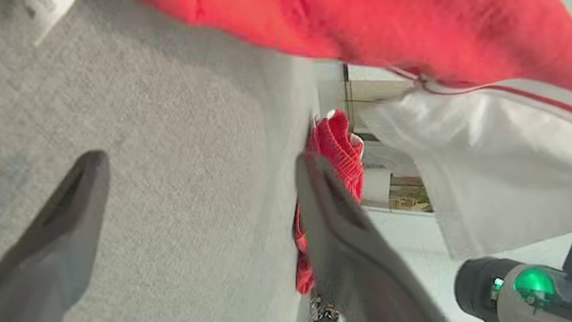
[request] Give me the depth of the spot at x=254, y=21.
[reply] Depth: 15.4 centimetres.
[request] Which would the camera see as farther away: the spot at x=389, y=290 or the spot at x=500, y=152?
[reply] That's the spot at x=500, y=152.
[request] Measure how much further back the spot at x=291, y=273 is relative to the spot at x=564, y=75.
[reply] Approximately 23.9 centimetres.
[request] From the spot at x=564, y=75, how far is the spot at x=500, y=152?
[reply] The distance is about 4.8 centimetres.
